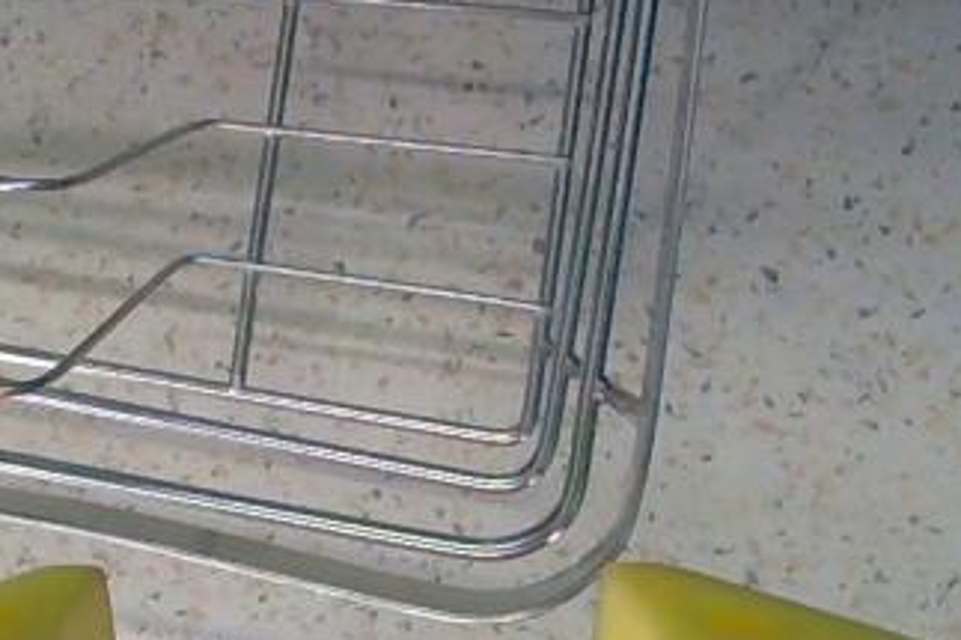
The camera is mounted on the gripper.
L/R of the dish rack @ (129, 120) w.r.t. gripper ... Left
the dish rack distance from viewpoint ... 0.289 m
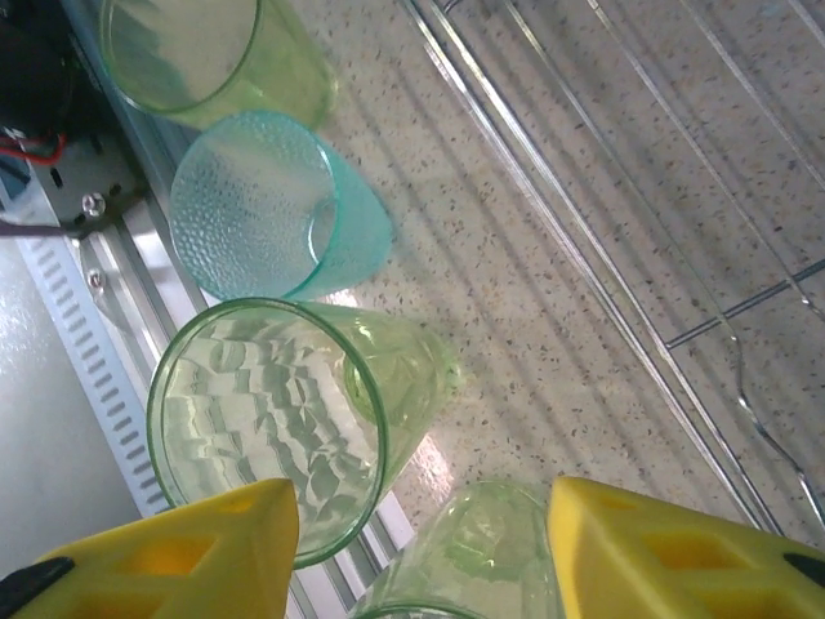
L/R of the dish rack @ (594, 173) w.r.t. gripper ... Right
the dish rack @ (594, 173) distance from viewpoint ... 0.253 m
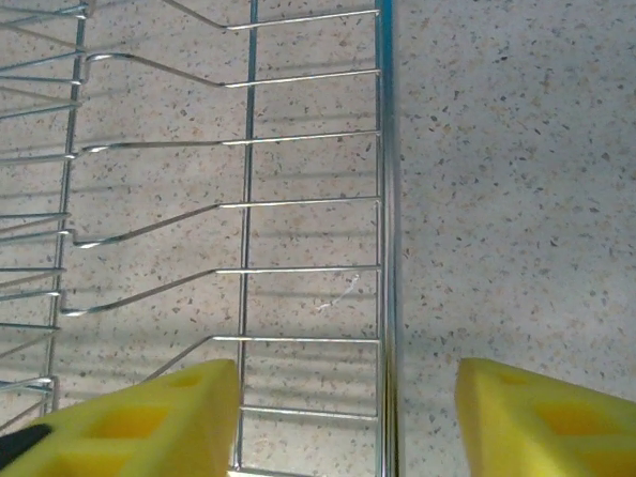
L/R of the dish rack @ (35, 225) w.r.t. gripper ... Left
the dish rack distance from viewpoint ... 0.263 m
